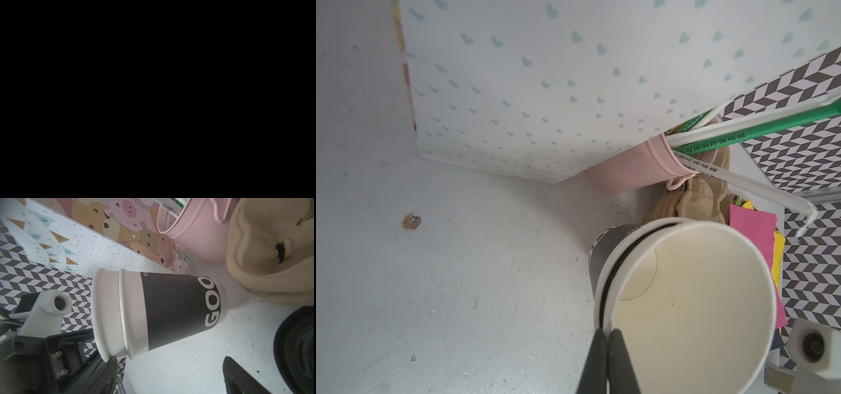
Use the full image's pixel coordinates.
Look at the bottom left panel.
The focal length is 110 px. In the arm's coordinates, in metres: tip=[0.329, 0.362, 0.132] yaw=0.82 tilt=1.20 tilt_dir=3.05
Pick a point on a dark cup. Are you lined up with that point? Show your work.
Dark cup: pixel (178, 308)
Where the gripper would land if lowered straight down: (235, 355)
Offset right in the picture ≈ 0.016 m, after correcting for the viewing angle (in raw pixels, the point is left of the landing spot)
Offset up in the picture ≈ 0.042 m
Picture right, in the arm's axes = (cos(yaw), sin(yaw)) = (cos(0.82), sin(0.82)) = (0.682, 0.731)
Picture up, in the arm's axes = (-sin(yaw), cos(yaw)) = (-0.731, 0.682)
Move = offset right × picture right + offset up × picture up = 0.016 × (0.682, 0.731) + 0.042 × (-0.731, 0.682) = (-0.020, 0.040) m
New position = tip + move = (0.329, 0.362) + (-0.020, 0.040) = (0.309, 0.402) m
Length of the move = √((-0.020)² + 0.040²) = 0.045 m
Lined up (within 0.02 m)? 0.045 ≥ 0.02, so no
